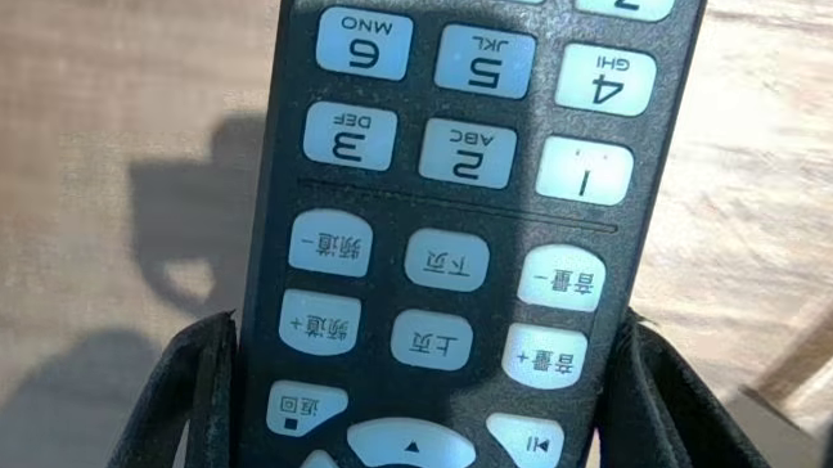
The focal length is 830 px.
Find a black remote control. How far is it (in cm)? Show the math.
Position in the image: (486, 34)
Edge pixels: (250, 270), (605, 359)
Apparent size = √((605 − 250)² + (359 − 270)²) = 366 px
Actual size ≈ 4.6 cm
Distance = focal length × actual size / apparent size = 830 × 4.6 / 366 = 10.4 cm
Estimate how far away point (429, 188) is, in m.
0.100
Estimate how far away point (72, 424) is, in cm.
22.1
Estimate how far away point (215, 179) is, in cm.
20.0
